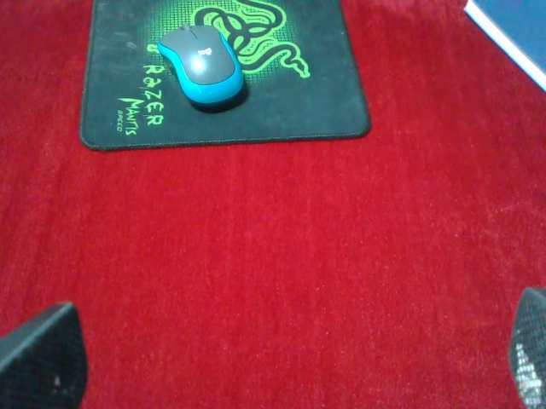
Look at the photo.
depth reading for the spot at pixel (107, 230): 38.5 centimetres
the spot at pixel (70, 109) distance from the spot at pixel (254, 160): 16.5 centimetres
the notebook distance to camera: 49.3 centimetres
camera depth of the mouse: 43.0 centimetres
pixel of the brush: not in the image
